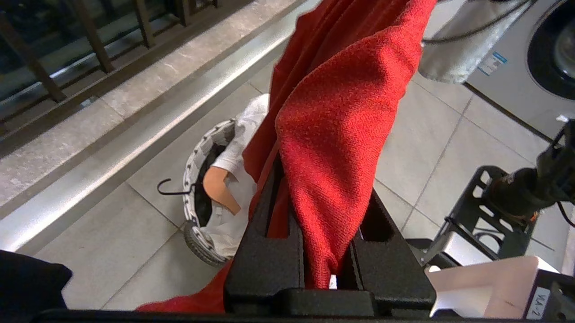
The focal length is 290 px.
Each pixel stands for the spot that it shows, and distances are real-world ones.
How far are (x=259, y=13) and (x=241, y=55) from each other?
154mm

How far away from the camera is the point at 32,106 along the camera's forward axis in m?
0.664

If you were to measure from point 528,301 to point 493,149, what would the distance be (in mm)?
1331

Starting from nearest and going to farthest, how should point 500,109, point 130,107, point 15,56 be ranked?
point 15,56 < point 130,107 < point 500,109

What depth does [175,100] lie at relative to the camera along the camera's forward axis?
88.8 centimetres

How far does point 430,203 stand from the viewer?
1.191 meters

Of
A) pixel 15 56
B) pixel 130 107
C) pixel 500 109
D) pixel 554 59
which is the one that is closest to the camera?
pixel 15 56

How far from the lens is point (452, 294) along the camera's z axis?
44.6cm

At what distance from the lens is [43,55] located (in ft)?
2.116

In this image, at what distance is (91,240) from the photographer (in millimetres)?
854

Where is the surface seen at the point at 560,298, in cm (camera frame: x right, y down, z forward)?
(27.7, 13.7, 29.5)

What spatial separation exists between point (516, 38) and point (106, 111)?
5.141 feet

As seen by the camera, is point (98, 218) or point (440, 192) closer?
point (98, 218)

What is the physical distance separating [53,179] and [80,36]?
13.66 inches

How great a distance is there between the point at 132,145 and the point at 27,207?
28.9 cm

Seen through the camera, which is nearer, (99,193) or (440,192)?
(99,193)

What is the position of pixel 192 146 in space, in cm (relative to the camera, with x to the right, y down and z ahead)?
(-34.4, -6.7, 106.5)

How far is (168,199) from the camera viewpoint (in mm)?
958

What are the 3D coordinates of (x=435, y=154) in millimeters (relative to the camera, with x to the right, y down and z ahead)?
(662, -44, 1300)

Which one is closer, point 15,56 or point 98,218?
point 15,56

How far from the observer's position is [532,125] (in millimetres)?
1451

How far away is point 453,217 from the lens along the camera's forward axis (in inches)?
24.53

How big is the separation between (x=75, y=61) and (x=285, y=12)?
2.266 feet
